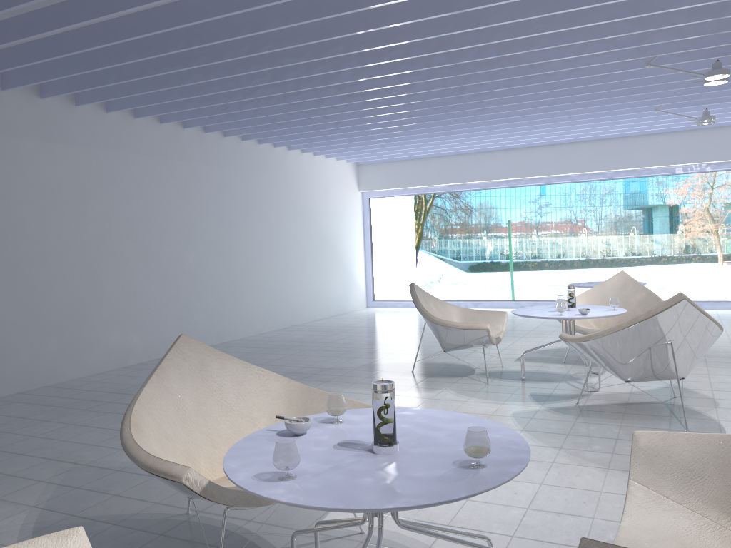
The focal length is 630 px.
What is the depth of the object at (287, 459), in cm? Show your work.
Edges: (286, 438), (286, 480)
Actual size ~ 10.2 cm
Size in pixels = 480 - 438 = 42 px
Depth = focal length * actual size / size in pixels = 630 * 10.2 / 42 = 153.0 cm
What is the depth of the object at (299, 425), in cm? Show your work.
Edges: (284, 425), (311, 420)
Actual size ~ 8.1 cm
Size in pixels = sqrt((311 - 284)**2 + (425 - 420)**2) = 27 px
Depth = focal length * actual size / size in pixels = 630 * 8.1 / 27 = 189.0 cm
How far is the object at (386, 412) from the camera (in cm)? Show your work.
Edges: (384, 379), (385, 453)
Actual size ~ 19.9 cm
Size in pixels = sqrt((385 - 384)**2 + (453 - 379)**2) = 74 px
Depth = focal length * actual size / size in pixels = 630 * 19.9 / 74 = 169.4 cm
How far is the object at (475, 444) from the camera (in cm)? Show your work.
Edges: (477, 426), (477, 468)
Actual size ~ 10.4 cm
Size in pixels = 468 - 426 = 42 px
Depth = focal length * actual size / size in pixels = 630 * 10.4 / 42 = 156.0 cm
